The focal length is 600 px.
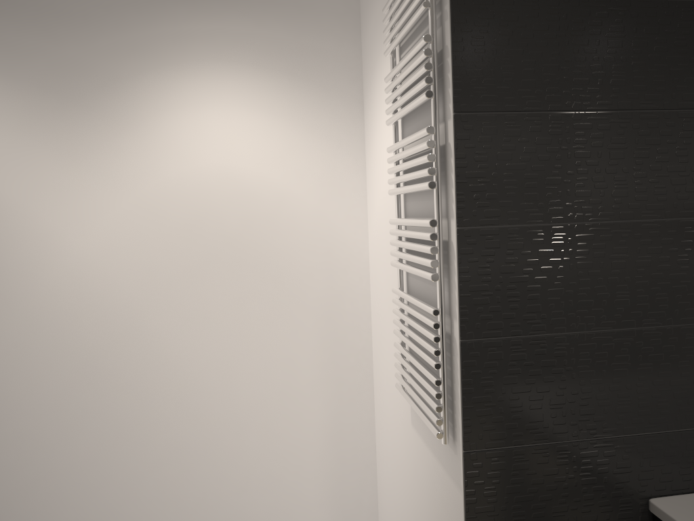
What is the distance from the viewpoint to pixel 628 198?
5.05 feet

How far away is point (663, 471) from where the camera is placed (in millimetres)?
1586

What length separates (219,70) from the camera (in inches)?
99.7

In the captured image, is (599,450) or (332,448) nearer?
(599,450)

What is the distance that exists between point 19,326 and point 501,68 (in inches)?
83.7

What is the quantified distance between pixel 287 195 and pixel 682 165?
153 centimetres

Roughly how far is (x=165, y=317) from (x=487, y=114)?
5.46 feet

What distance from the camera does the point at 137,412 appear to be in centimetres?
254

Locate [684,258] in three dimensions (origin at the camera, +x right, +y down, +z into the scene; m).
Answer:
(0.88, 0.05, 1.57)

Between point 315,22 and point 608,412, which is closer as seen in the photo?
point 608,412

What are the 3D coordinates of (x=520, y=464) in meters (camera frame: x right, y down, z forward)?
(0.44, 0.57, 1.52)

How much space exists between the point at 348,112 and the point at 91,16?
44.0 inches

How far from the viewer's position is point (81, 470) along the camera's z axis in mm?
2516

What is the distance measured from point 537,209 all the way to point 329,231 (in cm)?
126

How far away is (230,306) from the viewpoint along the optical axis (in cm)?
258

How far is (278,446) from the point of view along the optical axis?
8.64 feet

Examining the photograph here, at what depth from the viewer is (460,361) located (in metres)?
1.49

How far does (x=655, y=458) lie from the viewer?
62.2 inches

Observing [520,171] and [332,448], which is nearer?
[520,171]

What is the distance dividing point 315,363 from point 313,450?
39 centimetres

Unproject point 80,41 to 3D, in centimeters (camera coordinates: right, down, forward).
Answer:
(-109, -81, 245)
